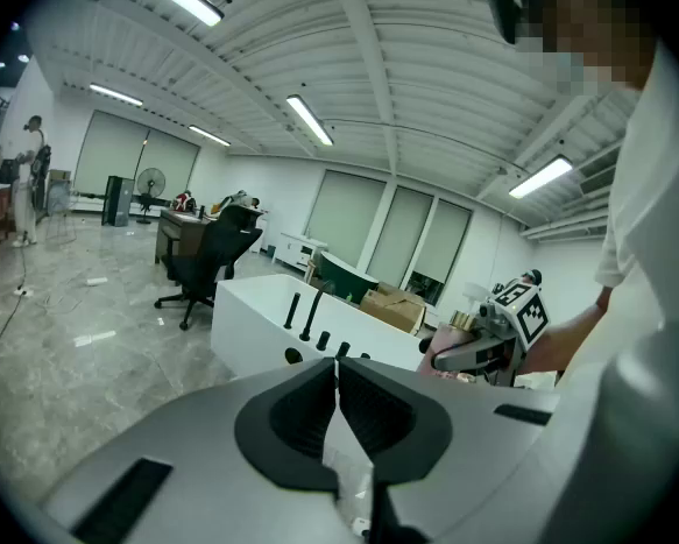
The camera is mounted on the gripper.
Q: In terms of depth, which comes first from the camera: the bathtub at (x=260, y=323) or the point at (x=181, y=252)?
A: bathtub at (x=260, y=323)
Q: From where this photo was taken, how far away is the point at (x=310, y=254), in centimetres?
A: 358
Q: From where this photo was taken, how far away is the point at (x=237, y=341), in centimetres?
A: 96
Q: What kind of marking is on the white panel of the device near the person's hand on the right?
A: Black-and-white square fiducial markers
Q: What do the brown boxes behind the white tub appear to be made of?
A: They appear to be made of cardboard.
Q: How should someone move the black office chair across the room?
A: Hold it by the backrest and roll it slowly on its casters, steering clear of any cables on the floor.
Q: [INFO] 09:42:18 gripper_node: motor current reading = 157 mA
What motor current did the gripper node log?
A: 157 mA
